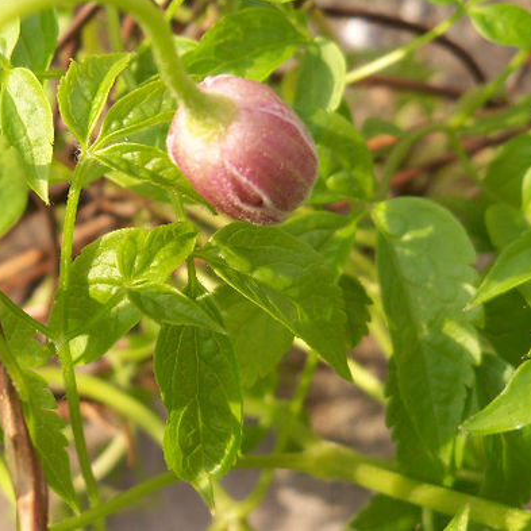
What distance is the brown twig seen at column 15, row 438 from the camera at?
16 centimeters.
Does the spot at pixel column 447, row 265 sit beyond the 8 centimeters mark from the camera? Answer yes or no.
Yes.
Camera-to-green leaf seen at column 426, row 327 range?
18 centimeters.
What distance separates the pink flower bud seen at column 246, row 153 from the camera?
16 centimeters.
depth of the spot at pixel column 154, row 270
16 centimeters.
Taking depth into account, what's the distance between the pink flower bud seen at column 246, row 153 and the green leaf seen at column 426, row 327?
4 centimeters.
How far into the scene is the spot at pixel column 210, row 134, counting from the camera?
16 centimeters.
